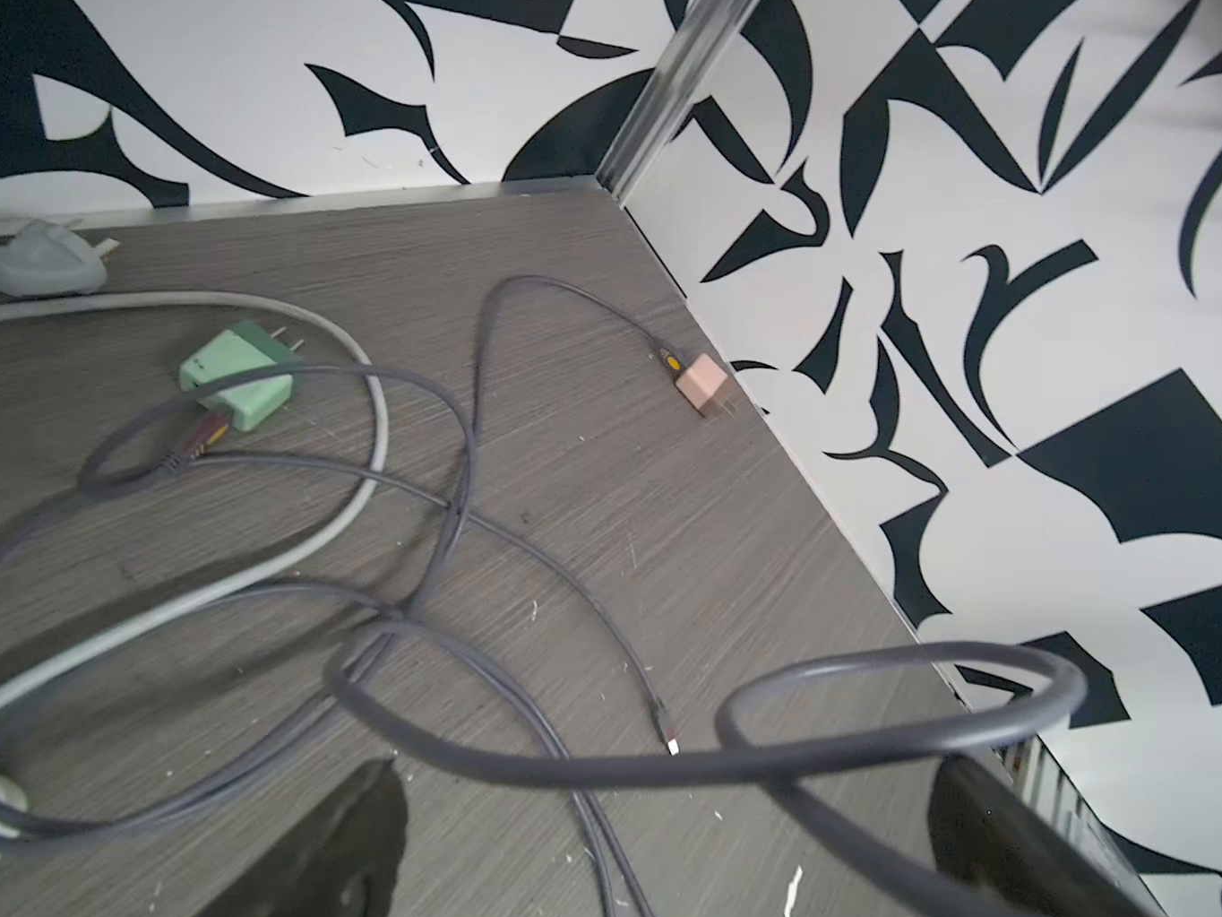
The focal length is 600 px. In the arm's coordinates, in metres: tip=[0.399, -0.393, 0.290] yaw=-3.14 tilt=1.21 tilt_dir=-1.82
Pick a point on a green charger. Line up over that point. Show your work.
Green charger: at (262, 406)
Where the gripper would land: (335, 906)
Gap right in the image ~ -0.108 m
Gap up in the image ~ 0.209 m
Image right, in the arm's axes = (cos(yaw), sin(yaw)) = (cos(-3.14), sin(-3.14)) = (-1.000, -0.002)
Image up, in the arm's axes = (-sin(yaw), cos(yaw)) = (0.002, -1.000)
Move = gap right * image right + gap up * image up = -0.108 * (-1.000, -0.002) + 0.209 * (0.002, -1.000) = (0.108, -0.209) m
New position = tip + move = (0.399, -0.393) + (0.108, -0.209) = (0.507, -0.602) m
Length of the move = sqrt(0.108**2 + (-0.209)**2) = 0.235 m
Lined up before moving (within 0.02 m)? 0.235 >= 0.02, so no
